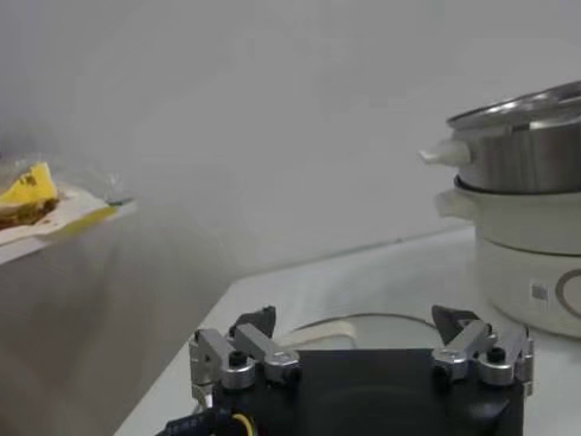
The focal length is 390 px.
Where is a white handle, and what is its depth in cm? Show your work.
Location: (447, 153)
Opposite edges: (419, 152), (470, 152)
Size in pixels = 470 - 419 = 51 px
Actual size ~ 5.5 cm
Distance from the camera = focal length * actual size / size in pixels = 390 * 5.5 / 51 = 42.1 cm
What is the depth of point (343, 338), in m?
0.362
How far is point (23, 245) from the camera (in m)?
0.463
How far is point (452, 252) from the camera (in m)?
0.644
